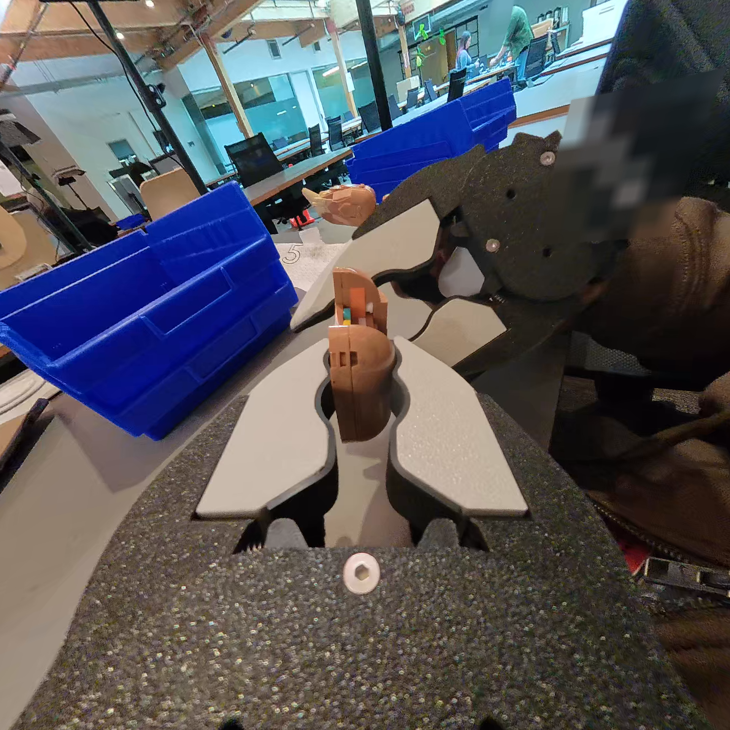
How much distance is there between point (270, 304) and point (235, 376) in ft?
0.277

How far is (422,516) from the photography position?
0.071m

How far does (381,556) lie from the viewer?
5.2cm

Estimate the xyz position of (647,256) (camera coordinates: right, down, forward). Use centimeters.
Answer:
(17.0, -6.5, 18.4)

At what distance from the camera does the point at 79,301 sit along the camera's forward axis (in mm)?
409

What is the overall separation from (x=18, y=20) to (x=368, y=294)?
7578 millimetres

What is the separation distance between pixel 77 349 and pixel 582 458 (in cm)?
34.4

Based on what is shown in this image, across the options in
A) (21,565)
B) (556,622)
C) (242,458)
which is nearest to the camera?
(556,622)

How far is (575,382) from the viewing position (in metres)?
0.372

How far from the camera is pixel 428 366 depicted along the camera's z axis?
0.350 feet

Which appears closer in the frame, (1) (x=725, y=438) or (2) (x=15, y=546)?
(1) (x=725, y=438)

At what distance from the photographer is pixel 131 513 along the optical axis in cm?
6.3

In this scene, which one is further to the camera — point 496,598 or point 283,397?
point 283,397

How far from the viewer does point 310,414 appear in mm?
87

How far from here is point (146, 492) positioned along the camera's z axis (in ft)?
0.220

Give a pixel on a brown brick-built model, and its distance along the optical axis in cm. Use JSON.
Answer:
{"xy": [361, 391], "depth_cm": 10.3}

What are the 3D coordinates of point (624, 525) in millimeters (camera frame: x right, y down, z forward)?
(123, 76, 146)

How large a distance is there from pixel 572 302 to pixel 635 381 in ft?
0.820
